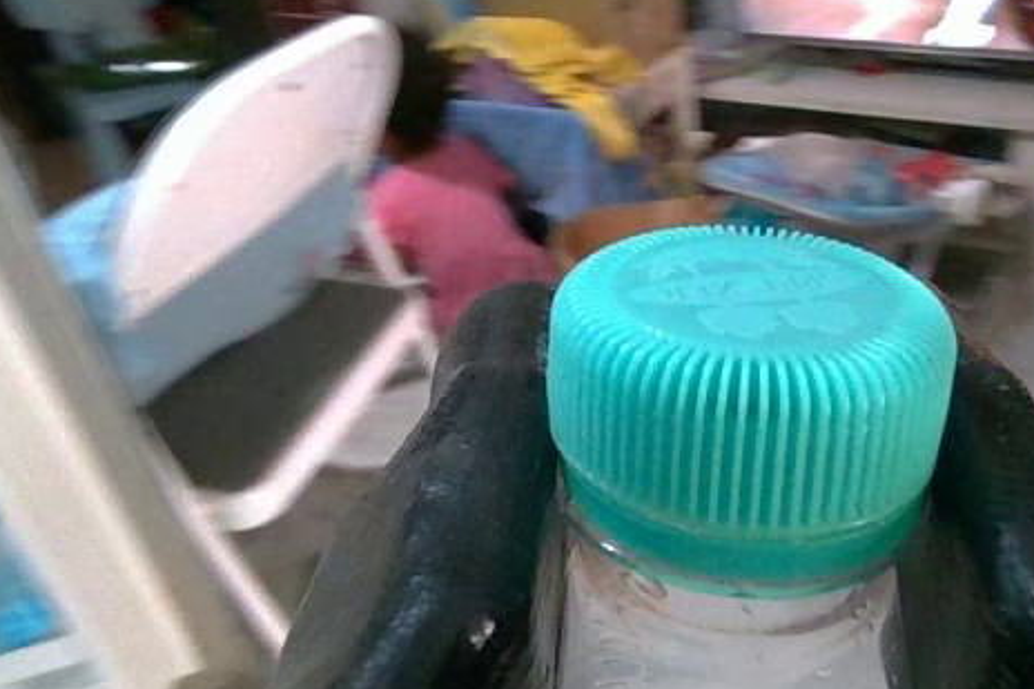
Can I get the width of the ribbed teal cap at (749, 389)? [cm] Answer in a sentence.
Width-wise, the ribbed teal cap at (749, 389) comes in at 3.0 cm.
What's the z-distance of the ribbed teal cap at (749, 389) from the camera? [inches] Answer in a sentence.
The ribbed teal cap at (749, 389) appears at a camera distance of 2.4 in.
